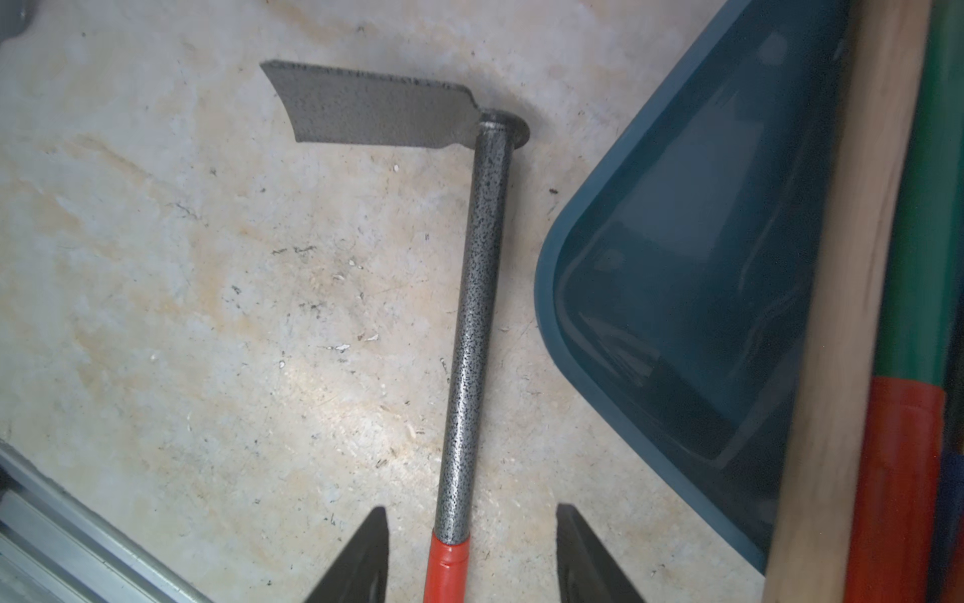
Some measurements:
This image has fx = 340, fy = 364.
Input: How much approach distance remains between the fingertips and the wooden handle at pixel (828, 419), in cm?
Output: Close to 4.5 centimetres.
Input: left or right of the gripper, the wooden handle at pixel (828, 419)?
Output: That's right.
